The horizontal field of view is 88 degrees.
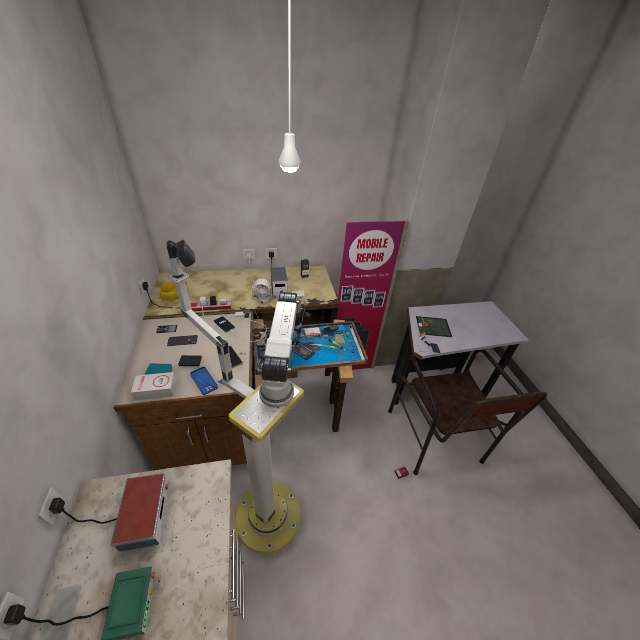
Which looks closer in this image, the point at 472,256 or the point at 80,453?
the point at 80,453

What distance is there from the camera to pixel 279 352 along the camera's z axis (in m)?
1.21

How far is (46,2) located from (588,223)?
292.9 centimetres

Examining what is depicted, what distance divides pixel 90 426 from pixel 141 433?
404mm

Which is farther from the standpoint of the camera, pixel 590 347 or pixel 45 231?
pixel 590 347

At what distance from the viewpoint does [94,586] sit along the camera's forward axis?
38.79 inches

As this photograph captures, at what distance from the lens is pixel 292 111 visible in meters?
1.88

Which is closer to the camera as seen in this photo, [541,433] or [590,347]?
[590,347]

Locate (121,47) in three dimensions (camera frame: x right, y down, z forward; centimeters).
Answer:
(-95.0, -130.4, 157.8)

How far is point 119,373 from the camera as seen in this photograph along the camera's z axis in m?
1.59

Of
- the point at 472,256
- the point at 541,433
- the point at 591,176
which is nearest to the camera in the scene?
the point at 591,176

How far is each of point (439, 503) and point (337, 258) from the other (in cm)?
177.9

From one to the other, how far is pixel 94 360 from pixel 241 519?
3.778 ft

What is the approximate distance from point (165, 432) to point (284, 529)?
82.8cm

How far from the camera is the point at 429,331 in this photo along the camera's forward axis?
204.8cm

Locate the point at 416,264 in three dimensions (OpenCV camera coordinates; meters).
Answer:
(0.643, -0.370, 2.198)

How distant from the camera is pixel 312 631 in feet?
5.00

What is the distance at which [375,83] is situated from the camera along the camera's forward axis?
73.31 inches

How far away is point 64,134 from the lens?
1268mm

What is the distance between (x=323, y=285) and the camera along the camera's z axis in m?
2.36

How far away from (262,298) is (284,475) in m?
1.13

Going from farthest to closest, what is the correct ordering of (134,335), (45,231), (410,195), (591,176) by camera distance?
1. (591,176)
2. (410,195)
3. (134,335)
4. (45,231)

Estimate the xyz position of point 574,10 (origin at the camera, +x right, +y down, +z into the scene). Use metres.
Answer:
(1.399, -1.701, 1.814)
